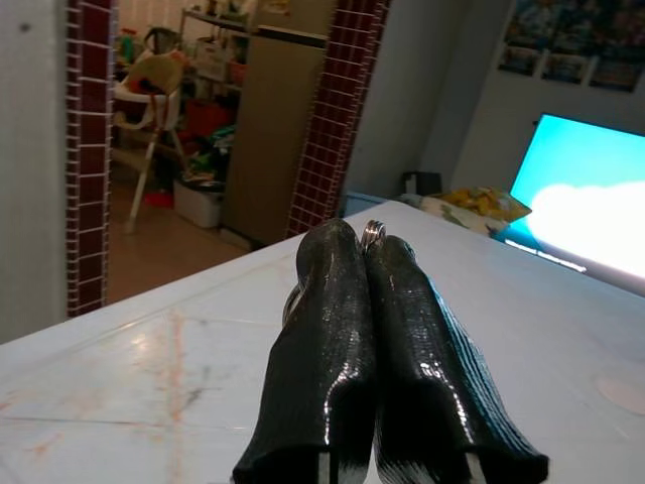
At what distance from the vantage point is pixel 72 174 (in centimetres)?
63.3

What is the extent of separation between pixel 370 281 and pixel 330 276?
0.40 inches

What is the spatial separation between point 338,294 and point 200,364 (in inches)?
9.44

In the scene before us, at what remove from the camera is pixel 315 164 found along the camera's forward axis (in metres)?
1.349

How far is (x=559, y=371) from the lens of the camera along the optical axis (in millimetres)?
378

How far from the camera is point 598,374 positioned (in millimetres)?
389

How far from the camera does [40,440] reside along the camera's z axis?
0.203 m

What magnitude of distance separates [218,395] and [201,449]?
0.040m

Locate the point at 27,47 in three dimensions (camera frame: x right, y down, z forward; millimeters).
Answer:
(-396, -255, 549)

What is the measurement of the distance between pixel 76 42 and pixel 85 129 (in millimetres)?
121

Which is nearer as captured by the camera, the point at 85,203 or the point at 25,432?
the point at 25,432

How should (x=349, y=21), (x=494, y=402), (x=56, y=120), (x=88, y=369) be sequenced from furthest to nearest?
1. (x=349, y=21)
2. (x=56, y=120)
3. (x=88, y=369)
4. (x=494, y=402)

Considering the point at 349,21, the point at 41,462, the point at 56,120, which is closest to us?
the point at 41,462

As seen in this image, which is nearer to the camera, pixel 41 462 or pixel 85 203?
pixel 41 462

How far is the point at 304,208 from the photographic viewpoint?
1.394 metres

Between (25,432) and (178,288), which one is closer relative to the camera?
(25,432)

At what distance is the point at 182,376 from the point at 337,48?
121.9cm

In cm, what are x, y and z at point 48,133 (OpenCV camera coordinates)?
(-40.5, -15.4, 60.3)

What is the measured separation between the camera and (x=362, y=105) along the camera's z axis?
1.293m

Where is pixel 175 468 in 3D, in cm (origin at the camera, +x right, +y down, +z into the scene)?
(-7.4, 11.7, 20.5)

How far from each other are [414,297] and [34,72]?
2.259ft

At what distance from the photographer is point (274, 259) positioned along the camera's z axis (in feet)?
1.475

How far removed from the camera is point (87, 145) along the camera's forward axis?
63.4 centimetres
